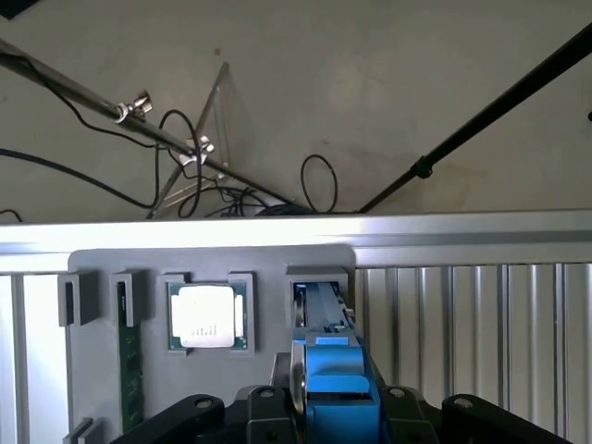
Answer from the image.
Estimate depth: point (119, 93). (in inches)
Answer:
Approx. 43.0 inches
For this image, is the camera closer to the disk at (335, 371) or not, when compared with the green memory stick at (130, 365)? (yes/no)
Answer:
Yes
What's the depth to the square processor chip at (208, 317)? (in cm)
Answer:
Approx. 24.8 centimeters
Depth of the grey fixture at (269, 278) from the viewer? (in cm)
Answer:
Approx. 26.1 centimeters
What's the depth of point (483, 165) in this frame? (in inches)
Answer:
Approx. 42.1 inches
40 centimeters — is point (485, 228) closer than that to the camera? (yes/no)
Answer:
Yes
